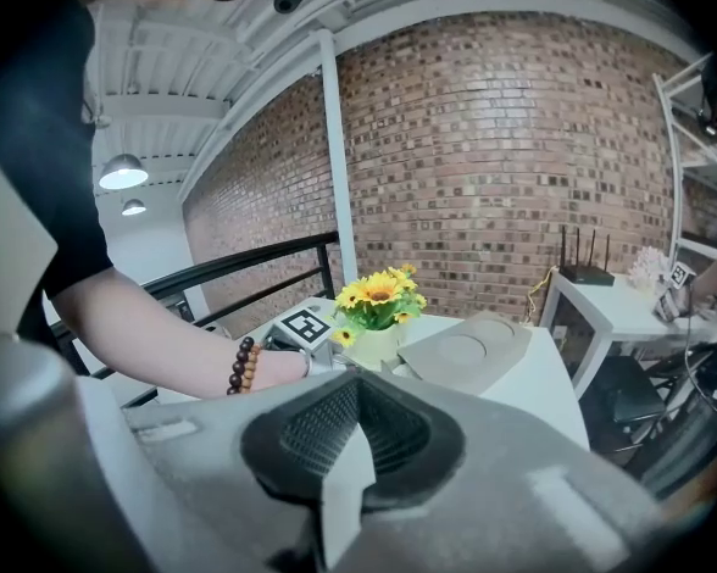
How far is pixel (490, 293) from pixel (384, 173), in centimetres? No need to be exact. about 95 centimetres
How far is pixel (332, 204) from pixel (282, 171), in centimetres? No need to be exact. about 64 centimetres
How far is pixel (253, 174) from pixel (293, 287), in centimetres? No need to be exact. about 128 centimetres
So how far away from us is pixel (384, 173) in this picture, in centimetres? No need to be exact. about 100 centimetres
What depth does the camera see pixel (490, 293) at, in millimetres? about 942 millimetres
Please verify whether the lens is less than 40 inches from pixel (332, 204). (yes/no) no
